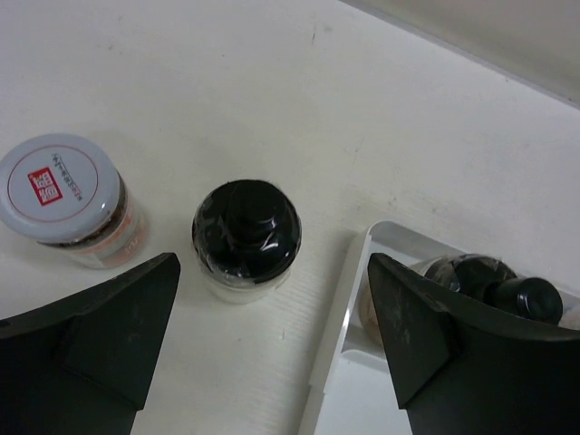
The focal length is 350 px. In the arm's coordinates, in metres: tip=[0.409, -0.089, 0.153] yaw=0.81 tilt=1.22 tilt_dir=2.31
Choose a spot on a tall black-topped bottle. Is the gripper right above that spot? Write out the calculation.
Tall black-topped bottle: pixel (246, 231)
Where the gripper would land: (261, 275)
Offset right in the image ≈ -0.010 m
Offset up in the image ≈ 0.015 m
Image right, in the arm's axes = (cos(yaw), sin(yaw)) = (cos(0.81), sin(0.81)) = (0.689, 0.724)
Image up, in the arm's axes = (-sin(yaw), cos(yaw)) = (-0.724, 0.689)
Move = offset right · image right + offset up · image up = -0.010 · (0.689, 0.724) + 0.015 · (-0.724, 0.689) = (-0.018, 0.003) m
New position = tip + move = (0.409, -0.089) + (-0.018, 0.003) = (0.391, -0.086) m
Length of the move = √((-0.018)² + 0.003²) = 0.018 m
Lined up (within 0.02 m)? 0.018 < 0.02, so yes
